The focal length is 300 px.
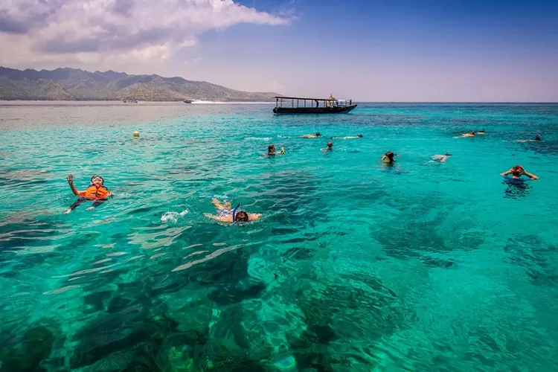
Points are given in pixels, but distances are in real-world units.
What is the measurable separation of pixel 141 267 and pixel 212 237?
2360mm

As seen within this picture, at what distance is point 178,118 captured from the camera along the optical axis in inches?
2876

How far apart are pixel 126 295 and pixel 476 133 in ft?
163

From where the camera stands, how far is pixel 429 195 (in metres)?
14.7

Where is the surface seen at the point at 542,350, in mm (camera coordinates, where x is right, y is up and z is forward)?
(4923, -3071, 5637)

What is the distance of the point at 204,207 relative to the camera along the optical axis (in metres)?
12.4

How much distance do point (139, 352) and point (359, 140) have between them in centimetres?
3451

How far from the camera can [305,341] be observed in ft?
18.9

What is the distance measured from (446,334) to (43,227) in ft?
40.4

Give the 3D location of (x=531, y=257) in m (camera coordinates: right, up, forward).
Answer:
(7.52, -2.11, 8.96)

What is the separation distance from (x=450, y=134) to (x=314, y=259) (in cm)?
4344

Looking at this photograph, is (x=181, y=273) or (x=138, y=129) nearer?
(x=181, y=273)

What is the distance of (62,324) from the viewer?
6.02 meters

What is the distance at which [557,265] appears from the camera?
8.43 meters

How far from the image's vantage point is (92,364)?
199 inches

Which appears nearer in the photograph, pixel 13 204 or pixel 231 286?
pixel 231 286

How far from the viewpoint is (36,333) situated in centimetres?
578

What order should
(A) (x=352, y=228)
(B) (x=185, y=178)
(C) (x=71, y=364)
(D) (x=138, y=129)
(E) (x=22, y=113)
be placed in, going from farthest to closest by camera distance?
(E) (x=22, y=113) > (D) (x=138, y=129) > (B) (x=185, y=178) > (A) (x=352, y=228) > (C) (x=71, y=364)

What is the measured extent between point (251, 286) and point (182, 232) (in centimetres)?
379

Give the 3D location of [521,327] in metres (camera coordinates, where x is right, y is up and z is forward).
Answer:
(4.99, -2.92, 6.20)

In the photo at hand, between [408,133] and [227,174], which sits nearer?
[227,174]

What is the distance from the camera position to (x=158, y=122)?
59656 mm

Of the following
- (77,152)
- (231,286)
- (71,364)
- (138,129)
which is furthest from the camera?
(138,129)
